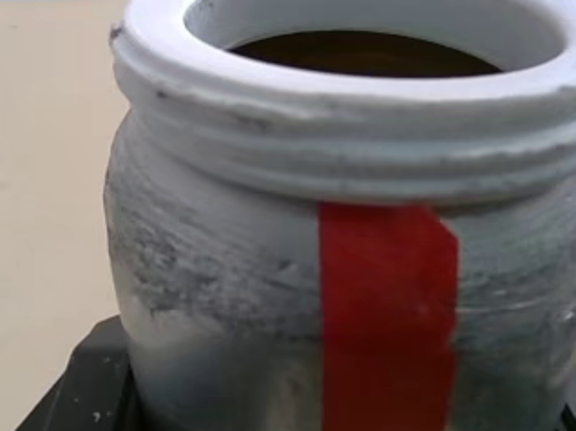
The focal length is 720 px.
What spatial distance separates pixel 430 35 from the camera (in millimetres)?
72

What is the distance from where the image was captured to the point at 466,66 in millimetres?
72

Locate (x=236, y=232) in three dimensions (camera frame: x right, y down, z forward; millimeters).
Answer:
(-4, 1, 55)

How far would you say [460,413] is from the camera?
57 mm

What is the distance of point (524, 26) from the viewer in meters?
0.068

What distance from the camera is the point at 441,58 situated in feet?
0.239

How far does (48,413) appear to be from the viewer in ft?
0.215

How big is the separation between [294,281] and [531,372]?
2.2 centimetres

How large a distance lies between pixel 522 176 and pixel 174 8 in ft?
0.107

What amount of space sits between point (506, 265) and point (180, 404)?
0.099 feet

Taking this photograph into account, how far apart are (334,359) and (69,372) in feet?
0.100

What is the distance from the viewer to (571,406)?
0.067 m

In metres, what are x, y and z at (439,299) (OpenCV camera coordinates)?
(0.011, 0.006, 0.054)

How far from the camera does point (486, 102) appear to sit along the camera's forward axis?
0.053 meters

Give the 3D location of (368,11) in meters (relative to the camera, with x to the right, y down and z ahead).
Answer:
(0.008, -0.020, 0.072)

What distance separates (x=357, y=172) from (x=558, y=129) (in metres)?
0.016

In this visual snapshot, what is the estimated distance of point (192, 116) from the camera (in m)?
0.055
